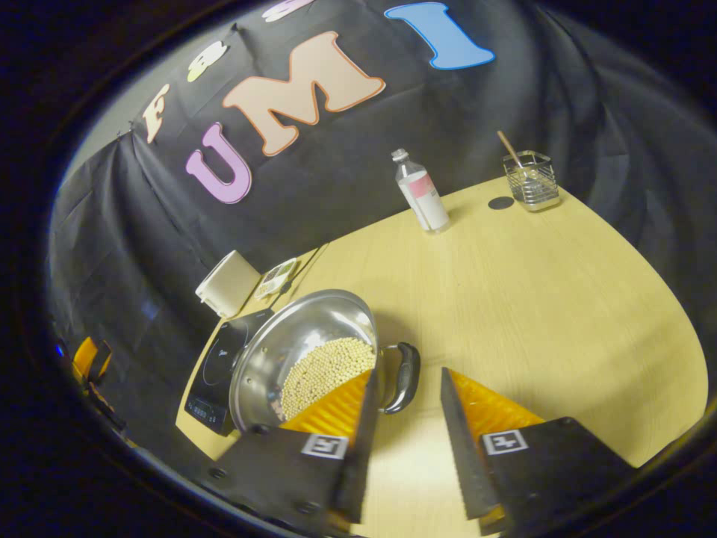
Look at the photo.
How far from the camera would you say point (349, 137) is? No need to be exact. Point (349, 137) has a depth from the camera of 52 centimetres.
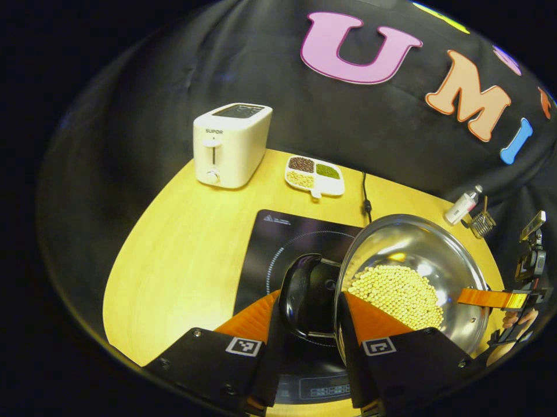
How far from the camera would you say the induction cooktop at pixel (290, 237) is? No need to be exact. The induction cooktop at pixel (290, 237) has a depth from the camera of 26 centimetres.
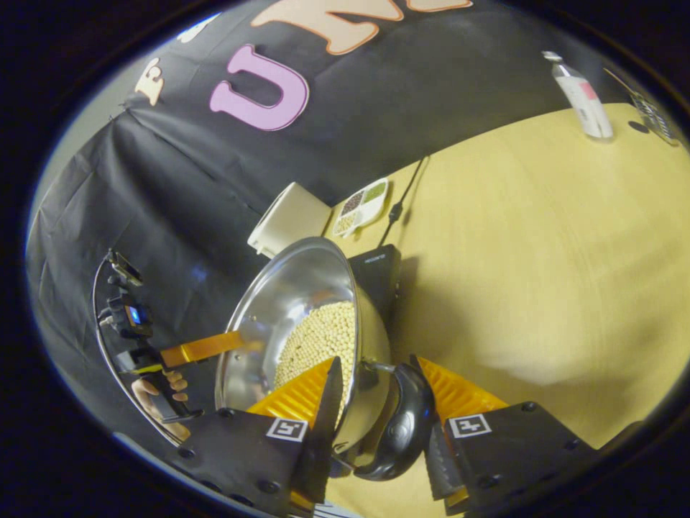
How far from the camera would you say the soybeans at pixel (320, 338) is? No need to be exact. The soybeans at pixel (320, 338) has a depth from the camera of 25 centimetres.
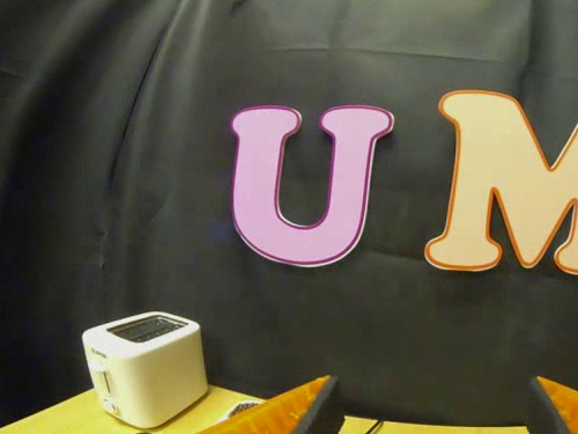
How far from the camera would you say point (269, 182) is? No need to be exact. Point (269, 182) has a depth from the camera of 62 centimetres.
